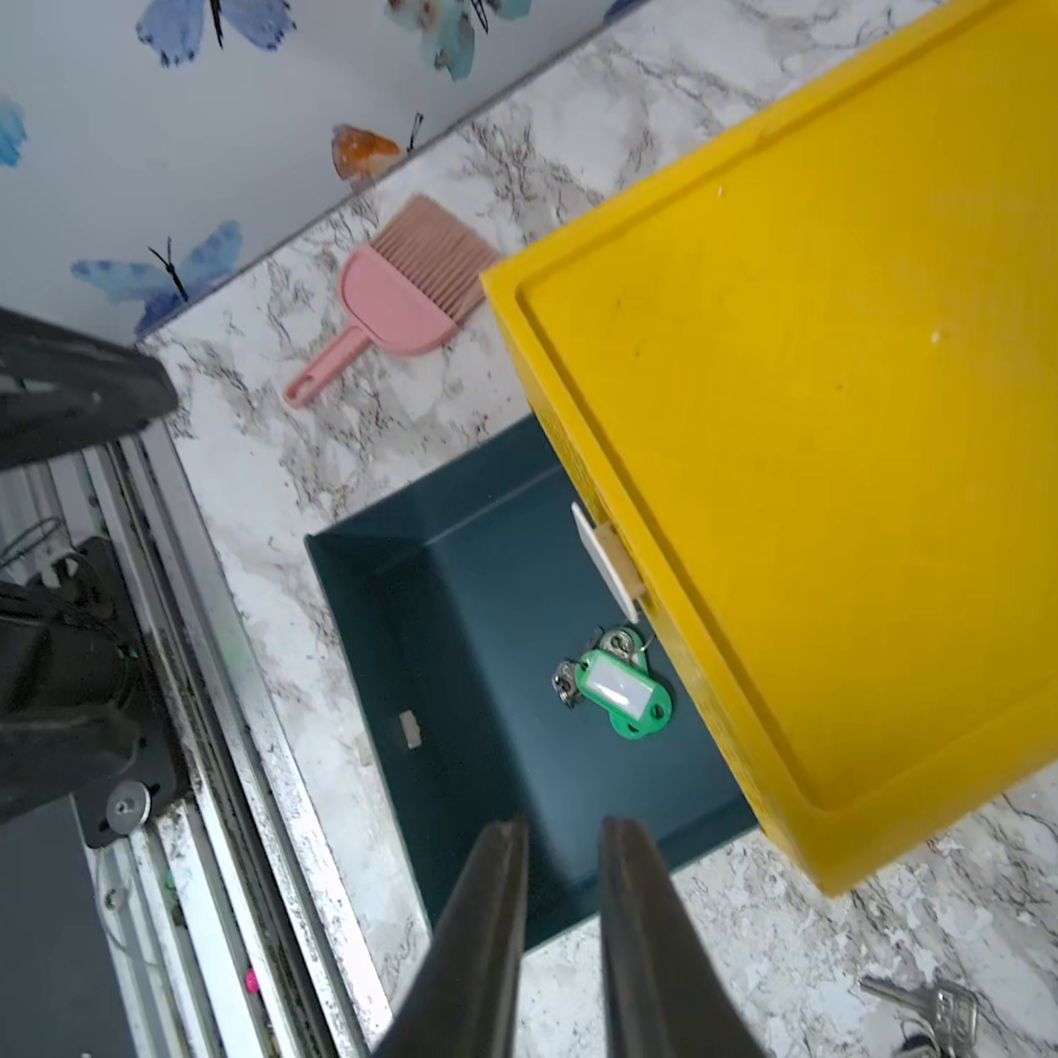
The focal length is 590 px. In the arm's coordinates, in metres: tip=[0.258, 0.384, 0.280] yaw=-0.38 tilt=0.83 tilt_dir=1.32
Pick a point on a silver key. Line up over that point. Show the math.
Silver key: at (944, 1004)
Going straight down, the gripper lands at: (550, 863)
Offset right in the picture ≈ 0.161 m
Offset up in the picture ≈ -0.091 m
Picture right, in the arm's axes = (cos(yaw), sin(yaw)) = (cos(-0.38), sin(-0.38)) = (0.929, -0.371)
Picture up, in the arm's axes = (-sin(yaw), cos(yaw)) = (0.371, 0.929)
Move = offset right × picture right + offset up × picture up = 0.161 × (0.929, -0.371) + (-0.091) × (0.371, 0.929) = (0.116, -0.144) m
Goal = tip + move = (0.258, 0.384) + (0.116, -0.144) = (0.374, 0.240) m
Length of the move = √(0.116² + (-0.144)²) = 0.185 m
Lined up before the move (within 0.02 m)? 0.185 ≥ 0.02, so no
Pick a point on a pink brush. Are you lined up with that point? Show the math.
Pink brush: at (410, 288)
Going straight down, the gripper lands at: (550, 863)
Offset right in the picture ≈ -0.148 m
Offset up in the picture ≈ 0.340 m
Picture right, in the arm's axes = (cos(yaw), sin(yaw)) = (cos(-0.38), sin(-0.38)) = (0.929, -0.371)
Picture up, in the arm's axes = (-sin(yaw), cos(yaw)) = (0.371, 0.929)
Move = offset right × picture right + offset up × picture up = -0.148 × (0.929, -0.371) + 0.340 × (0.371, 0.929) = (-0.011, 0.371) m
Goal = tip + move = (0.258, 0.384) + (-0.011, 0.371) = (0.247, 0.755) m
Length of the move = √((-0.011)² + 0.371²) = 0.371 m
Lined up (within 0.02 m)? 0.371 ≥ 0.02, so no
